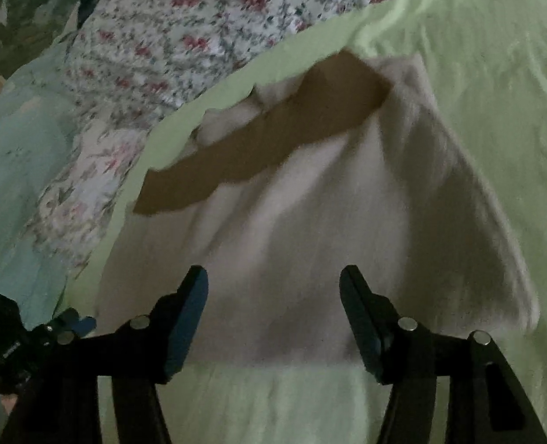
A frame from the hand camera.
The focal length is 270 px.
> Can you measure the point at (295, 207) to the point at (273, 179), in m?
0.03 meters.
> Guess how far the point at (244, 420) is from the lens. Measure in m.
0.16 meters.
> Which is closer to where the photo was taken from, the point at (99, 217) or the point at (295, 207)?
The point at (295, 207).
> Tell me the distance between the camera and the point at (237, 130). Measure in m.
0.33 meters.
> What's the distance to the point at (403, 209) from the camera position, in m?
0.16 meters.
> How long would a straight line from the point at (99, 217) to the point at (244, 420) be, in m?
0.58 meters.
